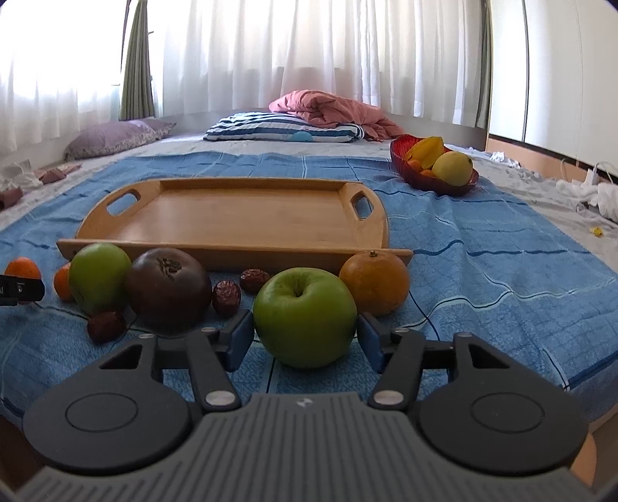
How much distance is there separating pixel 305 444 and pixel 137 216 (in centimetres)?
40.1

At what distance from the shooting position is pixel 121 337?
0.167m

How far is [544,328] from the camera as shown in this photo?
0.568 ft

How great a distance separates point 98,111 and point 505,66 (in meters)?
2.391

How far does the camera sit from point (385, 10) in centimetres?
132.3

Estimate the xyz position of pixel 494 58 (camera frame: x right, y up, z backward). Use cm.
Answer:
(120.0, 119.3, -124.2)

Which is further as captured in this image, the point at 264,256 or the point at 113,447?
the point at 264,256

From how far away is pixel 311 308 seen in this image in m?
0.127

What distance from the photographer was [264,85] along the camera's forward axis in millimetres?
1594

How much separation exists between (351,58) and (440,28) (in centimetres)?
68.2

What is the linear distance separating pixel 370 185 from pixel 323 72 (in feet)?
4.593

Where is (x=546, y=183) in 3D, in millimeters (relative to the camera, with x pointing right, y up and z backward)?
(909, 238, -783)

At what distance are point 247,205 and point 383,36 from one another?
5.652ft

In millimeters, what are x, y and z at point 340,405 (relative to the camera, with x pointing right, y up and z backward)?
(7, -34, -55)

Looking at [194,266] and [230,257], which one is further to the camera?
[230,257]

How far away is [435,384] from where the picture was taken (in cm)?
13.0

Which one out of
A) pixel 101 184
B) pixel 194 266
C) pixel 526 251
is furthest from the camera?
pixel 101 184

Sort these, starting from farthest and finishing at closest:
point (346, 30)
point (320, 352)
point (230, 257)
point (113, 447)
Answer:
point (346, 30) → point (230, 257) → point (320, 352) → point (113, 447)

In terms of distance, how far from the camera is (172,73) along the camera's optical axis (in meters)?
1.520

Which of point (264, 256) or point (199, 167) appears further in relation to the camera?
point (199, 167)

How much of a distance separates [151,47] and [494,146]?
2307 millimetres

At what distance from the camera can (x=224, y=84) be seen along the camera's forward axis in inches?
62.22

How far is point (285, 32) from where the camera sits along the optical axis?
1.424 meters
